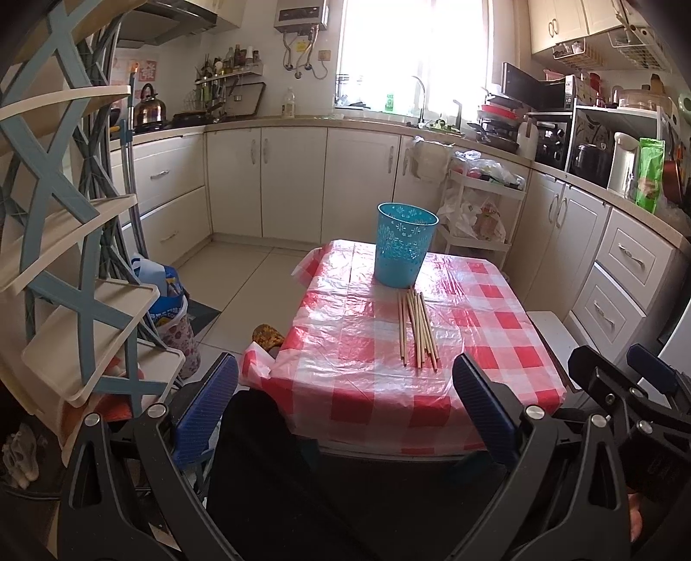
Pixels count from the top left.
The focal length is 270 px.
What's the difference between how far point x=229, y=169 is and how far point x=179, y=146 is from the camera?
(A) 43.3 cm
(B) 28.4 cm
(B)
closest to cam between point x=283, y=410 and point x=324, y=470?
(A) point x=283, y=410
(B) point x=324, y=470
(A)
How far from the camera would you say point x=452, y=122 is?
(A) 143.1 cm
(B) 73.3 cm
(A)
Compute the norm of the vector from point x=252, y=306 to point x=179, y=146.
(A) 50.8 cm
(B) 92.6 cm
(B)
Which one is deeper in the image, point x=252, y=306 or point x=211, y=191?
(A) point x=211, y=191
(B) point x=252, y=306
(A)
